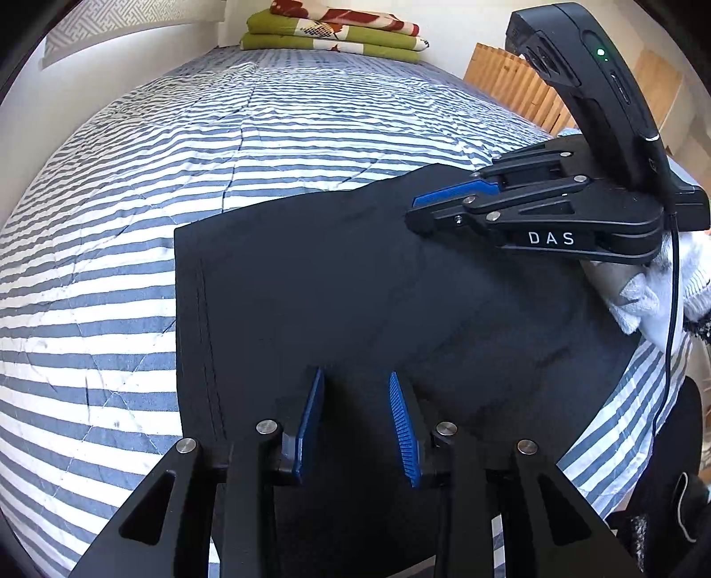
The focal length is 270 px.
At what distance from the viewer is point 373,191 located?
0.22 m

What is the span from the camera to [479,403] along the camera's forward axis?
135 millimetres

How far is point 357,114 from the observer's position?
344mm

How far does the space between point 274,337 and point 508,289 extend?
168mm

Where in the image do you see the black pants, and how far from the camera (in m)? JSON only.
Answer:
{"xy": [356, 285], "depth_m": 0.165}

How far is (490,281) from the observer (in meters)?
0.18

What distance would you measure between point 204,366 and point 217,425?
33 millimetres

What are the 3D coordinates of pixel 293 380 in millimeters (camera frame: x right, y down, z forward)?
(-32, 40, 130)

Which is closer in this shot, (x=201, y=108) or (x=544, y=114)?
(x=201, y=108)

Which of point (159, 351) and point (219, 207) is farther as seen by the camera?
point (219, 207)

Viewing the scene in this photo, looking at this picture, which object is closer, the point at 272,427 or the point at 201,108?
the point at 272,427

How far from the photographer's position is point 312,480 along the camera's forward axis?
10.6 cm

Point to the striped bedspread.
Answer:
[133, 187]

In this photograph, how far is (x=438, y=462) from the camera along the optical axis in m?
0.06

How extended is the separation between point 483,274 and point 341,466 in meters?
0.16

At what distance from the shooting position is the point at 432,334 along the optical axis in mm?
155

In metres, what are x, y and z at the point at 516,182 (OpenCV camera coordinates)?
(0.105, -0.078, 0.142)

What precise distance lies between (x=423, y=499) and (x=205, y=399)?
0.12 metres

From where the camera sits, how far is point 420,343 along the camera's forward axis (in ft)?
0.49
